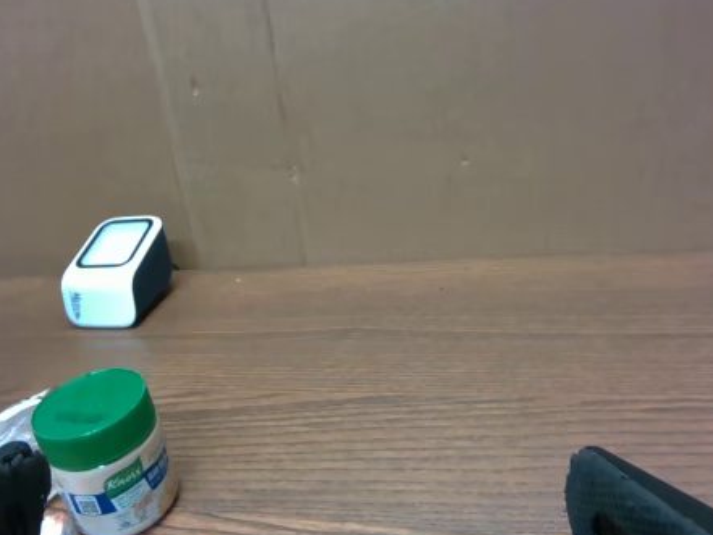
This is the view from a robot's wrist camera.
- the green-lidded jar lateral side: left
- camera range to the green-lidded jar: 283 mm
